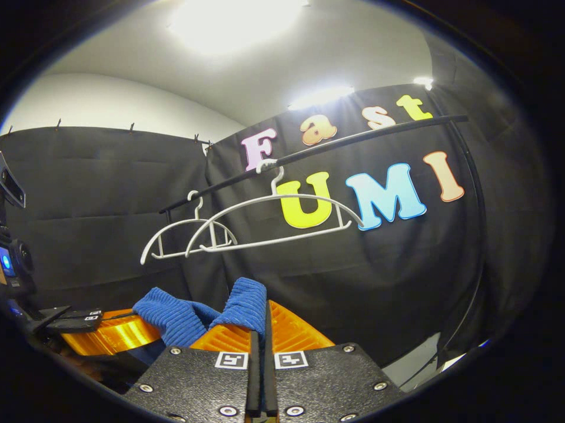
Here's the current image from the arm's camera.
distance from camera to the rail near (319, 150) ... 34.3 centimetres.
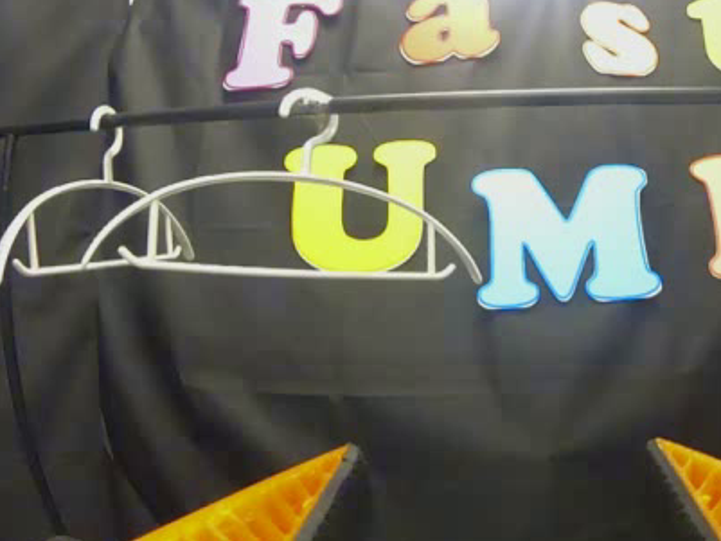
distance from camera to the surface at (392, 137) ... 114.3 centimetres.
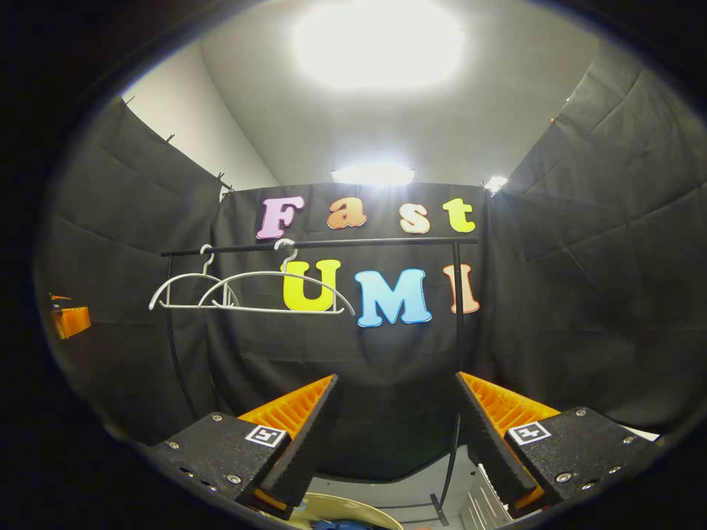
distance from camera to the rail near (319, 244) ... 54.9 centimetres.
